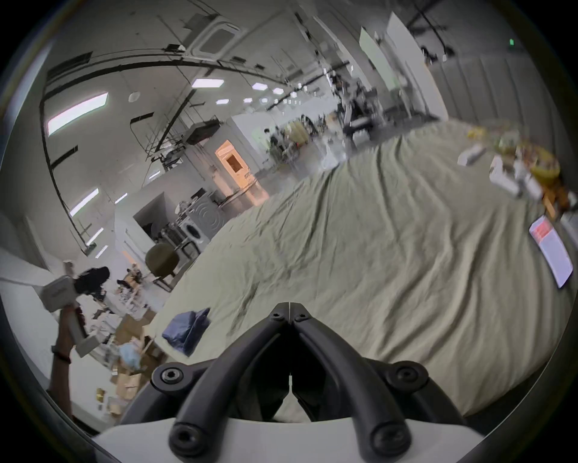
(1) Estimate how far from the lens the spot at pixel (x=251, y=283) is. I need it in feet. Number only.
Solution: 1.8
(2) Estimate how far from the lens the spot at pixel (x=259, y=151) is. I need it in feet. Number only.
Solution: 22.4
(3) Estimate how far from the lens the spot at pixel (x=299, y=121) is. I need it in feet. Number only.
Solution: 20.3
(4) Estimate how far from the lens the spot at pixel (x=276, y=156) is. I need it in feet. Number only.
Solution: 21.8
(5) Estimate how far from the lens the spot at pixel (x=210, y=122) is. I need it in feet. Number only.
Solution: 19.4
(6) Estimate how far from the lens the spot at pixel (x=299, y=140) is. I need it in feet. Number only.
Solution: 21.7
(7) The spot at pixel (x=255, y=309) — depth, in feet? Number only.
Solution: 1.4
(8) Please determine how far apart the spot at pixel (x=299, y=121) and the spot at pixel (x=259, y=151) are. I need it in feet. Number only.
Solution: 7.0
